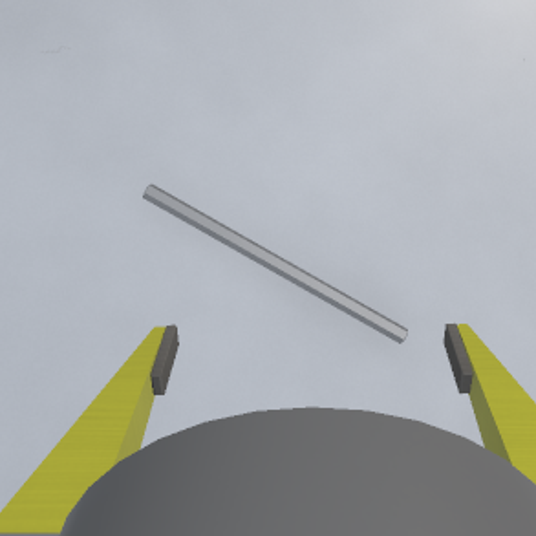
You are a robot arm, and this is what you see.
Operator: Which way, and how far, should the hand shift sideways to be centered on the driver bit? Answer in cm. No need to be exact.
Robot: Probably 1cm left.
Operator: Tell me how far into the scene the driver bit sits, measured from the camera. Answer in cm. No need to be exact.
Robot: It's roughly 18cm from the lens.
